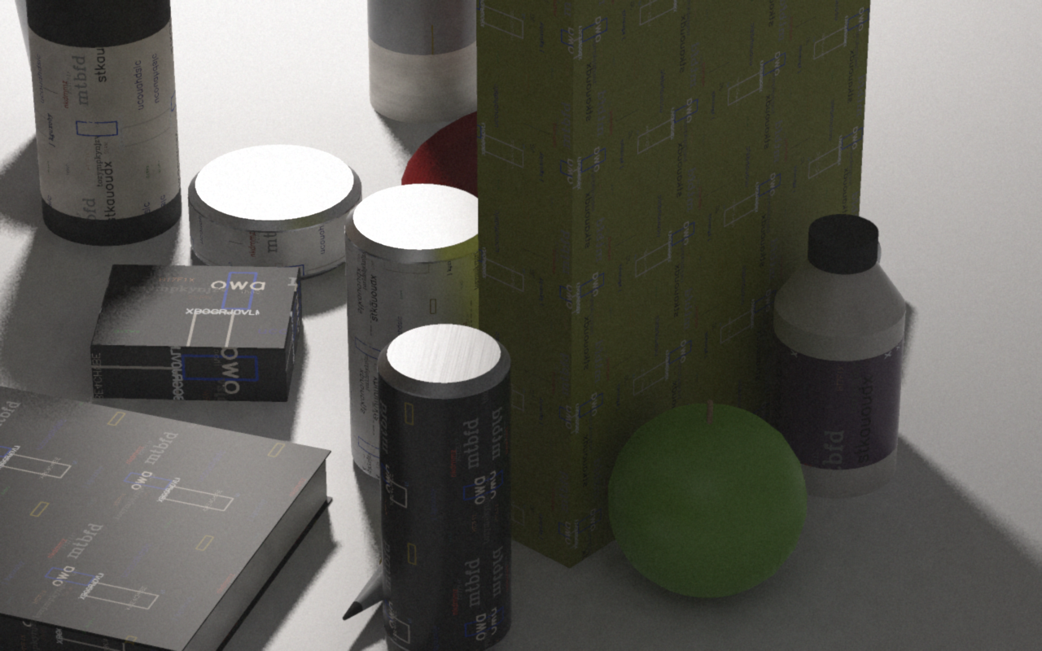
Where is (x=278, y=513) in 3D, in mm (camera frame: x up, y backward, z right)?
(-80, -1524, -103)

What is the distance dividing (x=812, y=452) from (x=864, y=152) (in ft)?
1.071

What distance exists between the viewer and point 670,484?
1473mm

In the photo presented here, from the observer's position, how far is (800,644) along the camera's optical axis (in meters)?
1.486

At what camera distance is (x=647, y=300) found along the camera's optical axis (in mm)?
1506

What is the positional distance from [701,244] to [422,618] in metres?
0.201

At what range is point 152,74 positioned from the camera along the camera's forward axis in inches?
68.51

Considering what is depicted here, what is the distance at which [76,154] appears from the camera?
1750 millimetres

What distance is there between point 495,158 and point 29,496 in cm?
25.4

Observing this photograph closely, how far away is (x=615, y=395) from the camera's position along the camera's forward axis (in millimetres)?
1513

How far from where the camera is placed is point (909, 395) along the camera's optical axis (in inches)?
65.11

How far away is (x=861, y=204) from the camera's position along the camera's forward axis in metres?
1.810

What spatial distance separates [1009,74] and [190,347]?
530 mm

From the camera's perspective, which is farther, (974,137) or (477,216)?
(974,137)

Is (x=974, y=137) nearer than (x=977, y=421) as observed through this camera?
No

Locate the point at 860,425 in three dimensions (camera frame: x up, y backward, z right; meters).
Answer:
(-0.044, -1.562, 0.147)

